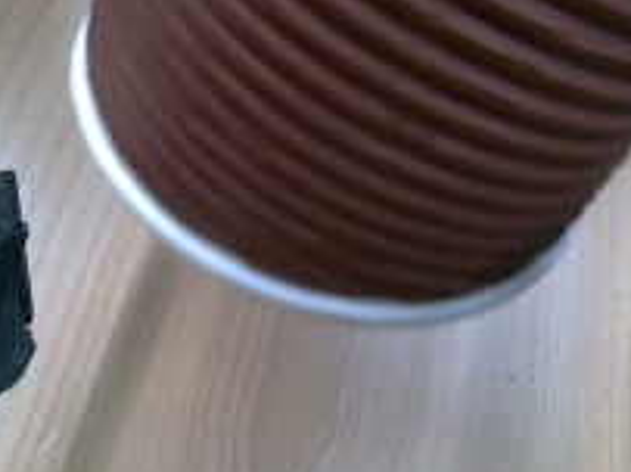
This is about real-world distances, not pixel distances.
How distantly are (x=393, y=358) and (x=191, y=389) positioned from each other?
0.06 m

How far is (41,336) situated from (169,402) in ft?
0.12

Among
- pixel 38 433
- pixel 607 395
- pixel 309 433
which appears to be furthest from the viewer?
pixel 607 395

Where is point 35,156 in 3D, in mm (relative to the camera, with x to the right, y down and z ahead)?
(-76, -22, 178)

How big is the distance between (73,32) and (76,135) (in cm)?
3.4

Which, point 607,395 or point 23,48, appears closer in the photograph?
point 23,48

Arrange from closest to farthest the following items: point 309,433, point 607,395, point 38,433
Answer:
point 38,433
point 309,433
point 607,395

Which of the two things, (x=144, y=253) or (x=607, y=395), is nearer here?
(x=144, y=253)

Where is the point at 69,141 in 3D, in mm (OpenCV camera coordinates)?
(-69, -26, 183)

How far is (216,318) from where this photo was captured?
18.2 centimetres

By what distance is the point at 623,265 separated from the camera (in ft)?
0.78

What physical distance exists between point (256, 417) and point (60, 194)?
0.258ft

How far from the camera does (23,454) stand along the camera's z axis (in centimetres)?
15.5

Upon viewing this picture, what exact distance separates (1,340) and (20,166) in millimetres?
107

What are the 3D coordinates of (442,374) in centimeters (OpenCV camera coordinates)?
(3.6, 3.9, 20.0)

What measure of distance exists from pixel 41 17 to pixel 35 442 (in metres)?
0.12

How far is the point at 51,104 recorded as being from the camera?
0.606 feet

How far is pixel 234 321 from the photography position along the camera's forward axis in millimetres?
183

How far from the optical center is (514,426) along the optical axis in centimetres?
20.2

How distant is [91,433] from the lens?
0.531ft

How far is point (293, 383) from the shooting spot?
18.4cm

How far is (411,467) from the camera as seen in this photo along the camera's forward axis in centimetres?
18.7

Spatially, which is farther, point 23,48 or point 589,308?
point 589,308
